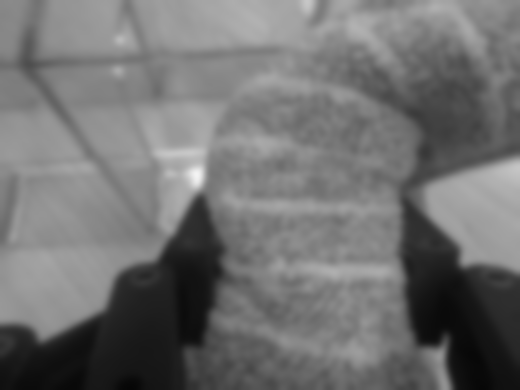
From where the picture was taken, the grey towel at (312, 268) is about 6.9 centimetres away.
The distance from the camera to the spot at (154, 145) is 22.0 centimetres.
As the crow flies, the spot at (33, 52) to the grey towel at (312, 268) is 27.7 centimetres.
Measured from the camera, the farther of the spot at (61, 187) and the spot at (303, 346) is the spot at (61, 187).
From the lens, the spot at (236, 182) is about 7.7 centimetres away.
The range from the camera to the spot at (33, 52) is 25.2 centimetres.
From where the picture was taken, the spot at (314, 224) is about 7.1 centimetres away.
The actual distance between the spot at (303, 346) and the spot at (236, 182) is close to 3.6 centimetres.
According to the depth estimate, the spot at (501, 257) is 19.4 centimetres from the camera.
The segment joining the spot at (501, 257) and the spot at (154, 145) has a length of 21.2 centimetres.
